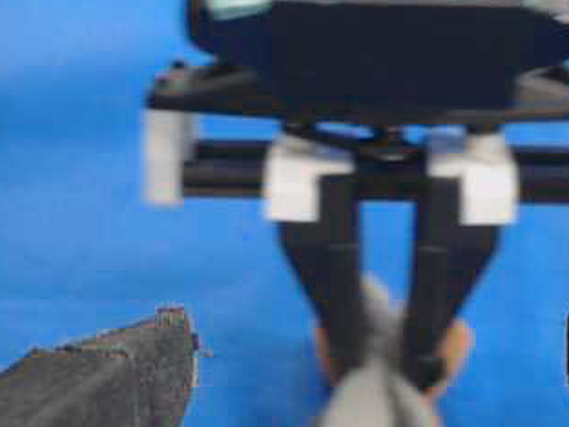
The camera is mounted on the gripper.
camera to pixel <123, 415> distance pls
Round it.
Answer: 14 centimetres.
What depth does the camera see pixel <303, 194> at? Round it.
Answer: 29 centimetres.
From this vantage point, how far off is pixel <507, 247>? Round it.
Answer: 45 centimetres.
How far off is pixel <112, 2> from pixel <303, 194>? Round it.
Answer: 27 centimetres.
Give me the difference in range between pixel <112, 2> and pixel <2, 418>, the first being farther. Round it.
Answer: 41 centimetres.
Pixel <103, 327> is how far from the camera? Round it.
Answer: 41 centimetres.
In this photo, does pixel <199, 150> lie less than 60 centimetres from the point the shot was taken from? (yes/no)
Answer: Yes.
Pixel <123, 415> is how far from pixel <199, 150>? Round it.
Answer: 18 centimetres.
